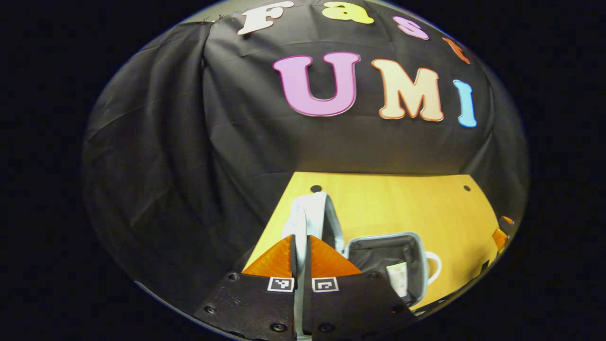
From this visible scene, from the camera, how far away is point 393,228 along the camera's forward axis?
42.9 centimetres

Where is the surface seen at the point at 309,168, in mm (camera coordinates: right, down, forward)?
(36, -27, 765)

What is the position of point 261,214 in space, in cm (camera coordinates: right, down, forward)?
(-29.6, 33.2, 101.1)

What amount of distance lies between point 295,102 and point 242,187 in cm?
62.3

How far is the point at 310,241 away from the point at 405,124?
2.067ft

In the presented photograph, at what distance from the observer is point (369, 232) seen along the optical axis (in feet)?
1.439

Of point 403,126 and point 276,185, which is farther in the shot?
point 276,185

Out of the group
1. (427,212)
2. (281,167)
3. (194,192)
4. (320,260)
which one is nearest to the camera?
(320,260)

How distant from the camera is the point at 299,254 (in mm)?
109

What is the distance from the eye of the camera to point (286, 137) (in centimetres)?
65.8

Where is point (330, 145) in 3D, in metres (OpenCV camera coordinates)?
(0.119, -0.140, 0.641)

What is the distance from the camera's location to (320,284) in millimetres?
60

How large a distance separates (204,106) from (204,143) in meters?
0.211

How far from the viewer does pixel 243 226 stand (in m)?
0.869

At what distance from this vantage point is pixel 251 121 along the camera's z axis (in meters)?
0.624

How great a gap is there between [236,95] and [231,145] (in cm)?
29.0

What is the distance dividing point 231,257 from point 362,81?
1.211 m

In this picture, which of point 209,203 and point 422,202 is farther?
point 209,203

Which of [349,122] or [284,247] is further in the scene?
[349,122]

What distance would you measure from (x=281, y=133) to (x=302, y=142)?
4.02 inches

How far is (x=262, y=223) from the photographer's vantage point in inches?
40.02

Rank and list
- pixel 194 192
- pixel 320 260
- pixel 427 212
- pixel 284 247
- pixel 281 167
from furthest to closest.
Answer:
1. pixel 281 167
2. pixel 194 192
3. pixel 427 212
4. pixel 284 247
5. pixel 320 260

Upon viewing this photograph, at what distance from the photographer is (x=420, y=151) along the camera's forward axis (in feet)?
1.814
